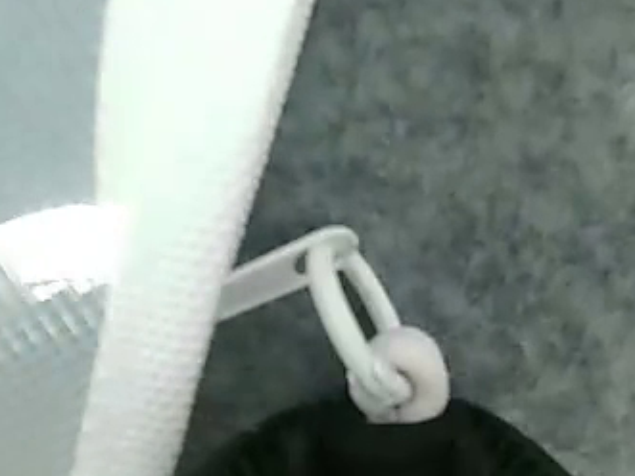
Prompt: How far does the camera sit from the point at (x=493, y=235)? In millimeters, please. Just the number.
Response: 124

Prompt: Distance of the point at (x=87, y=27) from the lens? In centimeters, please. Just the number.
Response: 12.3

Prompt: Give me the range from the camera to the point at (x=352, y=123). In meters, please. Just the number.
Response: 0.124

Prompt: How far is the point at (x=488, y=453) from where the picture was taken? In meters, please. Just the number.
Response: 0.108

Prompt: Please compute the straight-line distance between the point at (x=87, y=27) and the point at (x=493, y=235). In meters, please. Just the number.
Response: 0.062

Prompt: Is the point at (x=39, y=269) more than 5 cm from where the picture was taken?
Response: Yes

